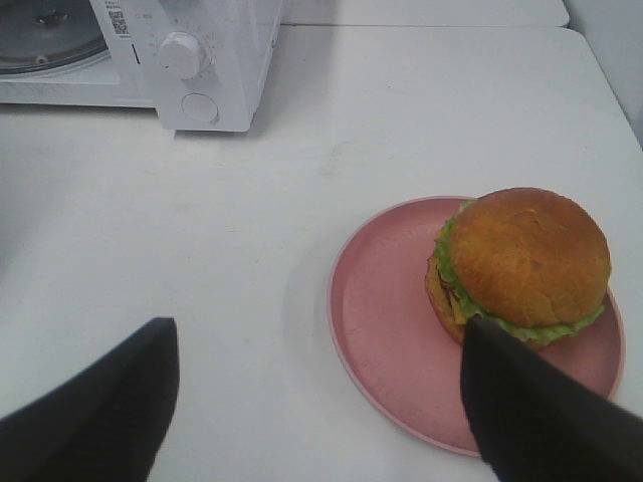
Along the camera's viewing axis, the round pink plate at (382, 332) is 15.1 in out.
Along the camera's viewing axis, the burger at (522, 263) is 12.4 in out.
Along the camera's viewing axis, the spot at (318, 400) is 14.0 in out.
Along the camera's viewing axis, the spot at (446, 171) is 19.8 in out.
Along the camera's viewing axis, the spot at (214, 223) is 18.3 in out.
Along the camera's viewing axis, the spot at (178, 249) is 17.6 in out.
